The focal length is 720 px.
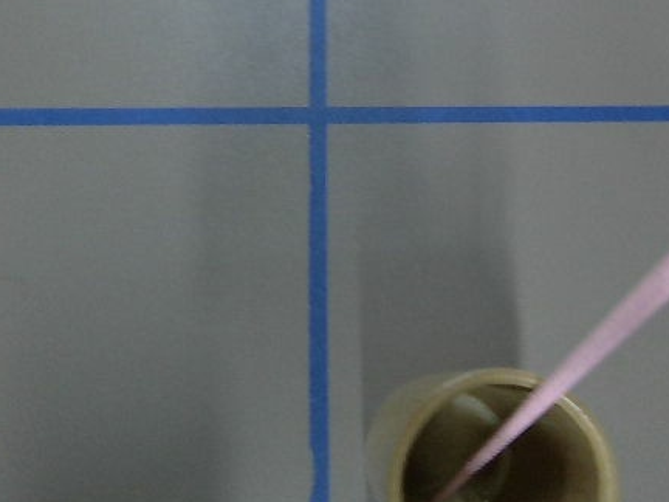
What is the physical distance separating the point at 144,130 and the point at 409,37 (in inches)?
6.33

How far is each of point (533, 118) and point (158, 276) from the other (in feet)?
0.749

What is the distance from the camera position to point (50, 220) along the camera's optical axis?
1.293 ft

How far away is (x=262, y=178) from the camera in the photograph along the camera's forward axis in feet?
1.309

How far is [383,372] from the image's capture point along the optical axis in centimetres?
38.3

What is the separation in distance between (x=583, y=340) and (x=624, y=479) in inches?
2.94

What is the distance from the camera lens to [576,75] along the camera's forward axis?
1.351 feet

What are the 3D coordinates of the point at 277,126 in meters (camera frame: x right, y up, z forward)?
(-0.032, 0.071, 0.404)

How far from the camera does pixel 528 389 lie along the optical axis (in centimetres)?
26.3

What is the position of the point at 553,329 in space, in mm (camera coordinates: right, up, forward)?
(120, -43, 388)

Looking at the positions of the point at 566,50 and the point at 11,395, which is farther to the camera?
the point at 566,50

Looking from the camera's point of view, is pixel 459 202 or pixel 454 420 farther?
pixel 459 202

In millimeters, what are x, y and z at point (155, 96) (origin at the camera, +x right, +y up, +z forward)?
(-100, 87, 406)

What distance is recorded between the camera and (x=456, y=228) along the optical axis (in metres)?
0.396

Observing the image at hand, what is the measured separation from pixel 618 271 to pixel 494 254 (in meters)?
0.071

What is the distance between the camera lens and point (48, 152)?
15.74 inches

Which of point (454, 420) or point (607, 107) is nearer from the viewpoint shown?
point (454, 420)

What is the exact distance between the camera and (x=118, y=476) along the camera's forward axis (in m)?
0.374

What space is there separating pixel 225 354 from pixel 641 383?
0.225 metres

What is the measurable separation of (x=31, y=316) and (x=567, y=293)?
0.938 ft

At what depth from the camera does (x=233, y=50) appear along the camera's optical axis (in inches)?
16.17
